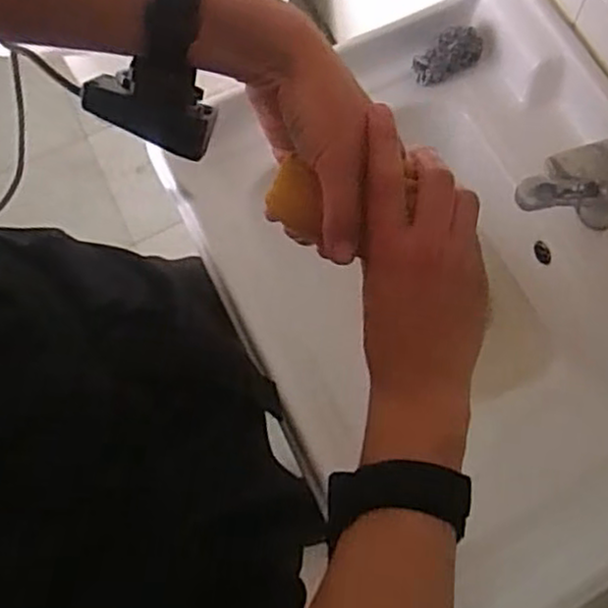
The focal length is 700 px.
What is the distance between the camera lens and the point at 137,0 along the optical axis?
36.8 centimetres

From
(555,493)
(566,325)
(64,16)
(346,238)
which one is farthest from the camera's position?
(566,325)

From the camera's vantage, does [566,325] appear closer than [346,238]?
No

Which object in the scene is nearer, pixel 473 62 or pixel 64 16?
pixel 64 16

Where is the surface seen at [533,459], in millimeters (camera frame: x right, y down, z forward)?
(232, 155, 701)

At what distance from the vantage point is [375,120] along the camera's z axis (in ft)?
1.339

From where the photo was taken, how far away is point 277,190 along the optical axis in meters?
0.432

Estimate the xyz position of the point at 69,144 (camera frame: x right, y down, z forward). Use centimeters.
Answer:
(-50.2, -35.1, 158.5)

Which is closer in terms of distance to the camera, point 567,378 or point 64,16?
point 64,16

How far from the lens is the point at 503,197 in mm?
760

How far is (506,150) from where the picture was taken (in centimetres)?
75.8

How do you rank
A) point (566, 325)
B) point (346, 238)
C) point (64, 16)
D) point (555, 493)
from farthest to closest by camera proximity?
point (566, 325) → point (555, 493) → point (346, 238) → point (64, 16)

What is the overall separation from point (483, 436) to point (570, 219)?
0.251 metres

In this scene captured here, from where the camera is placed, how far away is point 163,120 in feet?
1.318

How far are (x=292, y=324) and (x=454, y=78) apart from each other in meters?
0.339

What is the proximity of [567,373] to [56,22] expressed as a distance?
59.0 centimetres

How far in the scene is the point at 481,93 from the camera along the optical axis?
0.774 m

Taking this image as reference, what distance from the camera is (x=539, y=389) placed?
2.425 ft

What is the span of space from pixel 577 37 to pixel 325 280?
14.91 inches

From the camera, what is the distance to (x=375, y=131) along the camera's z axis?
1.330ft

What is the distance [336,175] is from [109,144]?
4.174ft

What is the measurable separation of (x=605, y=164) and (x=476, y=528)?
35.8cm

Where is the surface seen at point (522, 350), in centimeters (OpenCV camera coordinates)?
(24.2, 5.1, 76.1)
